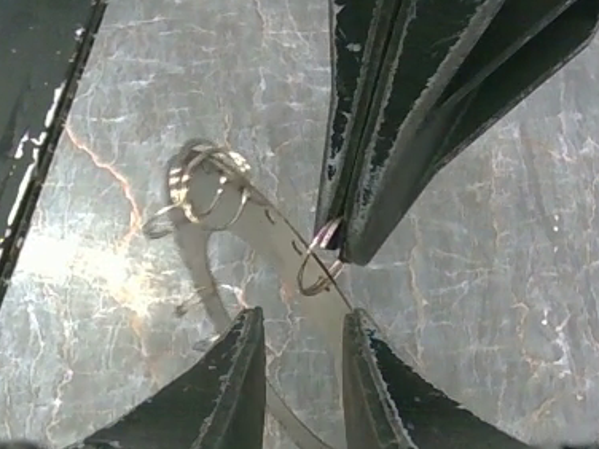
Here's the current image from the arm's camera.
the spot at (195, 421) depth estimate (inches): 3
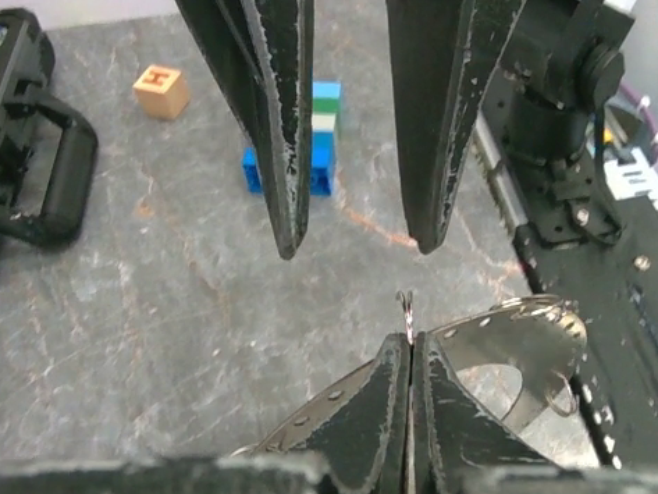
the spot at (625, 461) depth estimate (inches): 13
